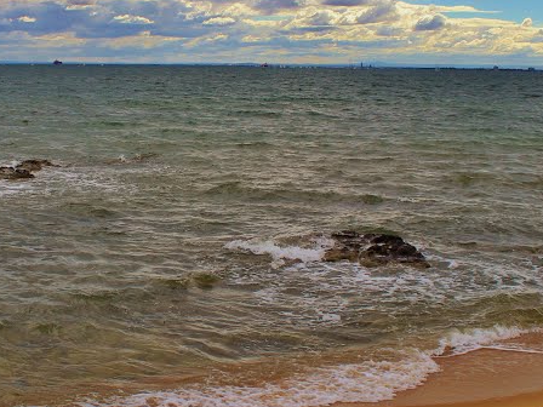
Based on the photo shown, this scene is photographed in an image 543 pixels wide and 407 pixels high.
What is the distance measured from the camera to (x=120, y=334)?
11122 millimetres

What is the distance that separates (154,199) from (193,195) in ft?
4.37

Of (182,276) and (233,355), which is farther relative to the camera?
(182,276)

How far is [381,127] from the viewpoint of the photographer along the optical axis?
48.6 m

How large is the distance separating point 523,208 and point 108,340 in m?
14.9

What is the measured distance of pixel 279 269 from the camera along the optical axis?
1518 cm

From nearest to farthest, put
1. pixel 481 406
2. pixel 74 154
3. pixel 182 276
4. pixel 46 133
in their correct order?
pixel 481 406
pixel 182 276
pixel 74 154
pixel 46 133

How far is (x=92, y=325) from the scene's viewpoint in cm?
1140

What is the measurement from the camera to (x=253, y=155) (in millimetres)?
32425

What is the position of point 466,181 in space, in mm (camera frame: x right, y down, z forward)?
(6440, -787, 27109)

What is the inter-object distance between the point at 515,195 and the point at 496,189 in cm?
101

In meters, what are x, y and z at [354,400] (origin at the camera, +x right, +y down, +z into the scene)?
(0.98, 2.41, 9.71)

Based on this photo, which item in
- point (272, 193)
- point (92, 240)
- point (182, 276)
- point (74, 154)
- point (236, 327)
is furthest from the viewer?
point (74, 154)

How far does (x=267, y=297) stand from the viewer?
44.0ft

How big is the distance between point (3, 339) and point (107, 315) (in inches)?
72.2

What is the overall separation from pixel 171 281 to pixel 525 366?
584cm

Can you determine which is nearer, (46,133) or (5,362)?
(5,362)

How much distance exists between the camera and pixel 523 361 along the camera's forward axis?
11456 millimetres

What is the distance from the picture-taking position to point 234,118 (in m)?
54.5

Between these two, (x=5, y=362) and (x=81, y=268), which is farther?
(x=81, y=268)

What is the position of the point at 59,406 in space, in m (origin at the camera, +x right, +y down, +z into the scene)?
(-2.50, 2.41, 8.79)

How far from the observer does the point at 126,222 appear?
60.8ft

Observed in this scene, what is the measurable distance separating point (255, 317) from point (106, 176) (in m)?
14.8
